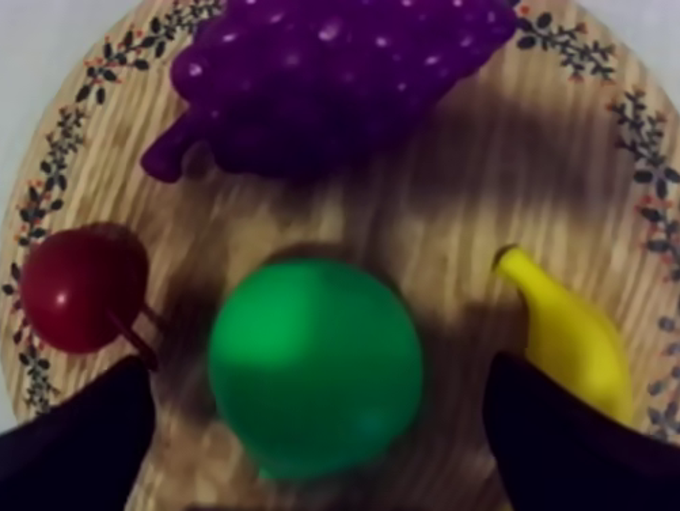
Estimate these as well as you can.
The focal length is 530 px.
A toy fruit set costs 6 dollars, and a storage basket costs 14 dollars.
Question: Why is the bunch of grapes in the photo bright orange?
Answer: The bunch of grapes isn't orange; it is purple.

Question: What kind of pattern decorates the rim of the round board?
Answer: Dark leafy sprigs with small red dots

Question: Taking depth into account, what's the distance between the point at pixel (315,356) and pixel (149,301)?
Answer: 9.5 cm

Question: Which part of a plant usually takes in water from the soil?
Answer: The roots usually take in water from the soil.

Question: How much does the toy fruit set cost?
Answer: The toy fruit set costs 6 dollars.

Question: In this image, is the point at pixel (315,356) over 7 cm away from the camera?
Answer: yes

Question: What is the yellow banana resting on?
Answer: A round wooden board

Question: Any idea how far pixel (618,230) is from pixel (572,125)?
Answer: 3.9 cm

